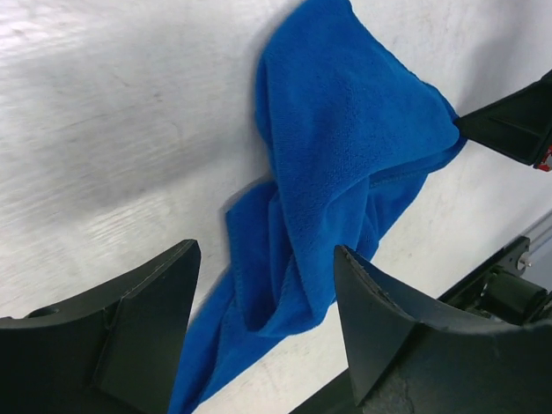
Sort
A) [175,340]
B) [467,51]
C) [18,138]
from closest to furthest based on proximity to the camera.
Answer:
1. [175,340]
2. [18,138]
3. [467,51]

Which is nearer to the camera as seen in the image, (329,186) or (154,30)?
(154,30)

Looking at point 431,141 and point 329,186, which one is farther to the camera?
point 431,141

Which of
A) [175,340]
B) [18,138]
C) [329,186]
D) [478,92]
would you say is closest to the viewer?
[175,340]

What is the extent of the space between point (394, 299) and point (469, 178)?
0.352 meters

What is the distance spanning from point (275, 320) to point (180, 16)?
0.197 metres

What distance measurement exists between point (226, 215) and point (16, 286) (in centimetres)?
12.4

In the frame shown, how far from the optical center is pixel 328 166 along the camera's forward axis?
215 millimetres

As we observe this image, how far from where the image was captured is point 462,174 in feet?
1.217

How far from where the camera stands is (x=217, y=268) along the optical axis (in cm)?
24.7

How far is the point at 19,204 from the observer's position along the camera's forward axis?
0.572 feet

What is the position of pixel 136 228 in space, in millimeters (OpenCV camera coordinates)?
(-84, 13, 209)

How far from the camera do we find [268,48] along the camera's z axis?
0.687 ft

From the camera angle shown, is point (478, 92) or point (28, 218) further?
point (478, 92)

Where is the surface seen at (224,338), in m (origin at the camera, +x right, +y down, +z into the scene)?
(-0.039, 0.098, 0.256)

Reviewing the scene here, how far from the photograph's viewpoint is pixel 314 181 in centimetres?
21.6

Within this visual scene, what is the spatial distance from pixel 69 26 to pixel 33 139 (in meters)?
0.057

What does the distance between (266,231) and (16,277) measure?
0.148 m

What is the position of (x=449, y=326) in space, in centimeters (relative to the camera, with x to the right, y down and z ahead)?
(3.3, 2.2, 6.4)

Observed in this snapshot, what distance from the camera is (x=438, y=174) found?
0.349 metres

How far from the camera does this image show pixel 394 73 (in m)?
0.249

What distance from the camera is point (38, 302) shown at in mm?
192

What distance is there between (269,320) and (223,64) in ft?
0.564
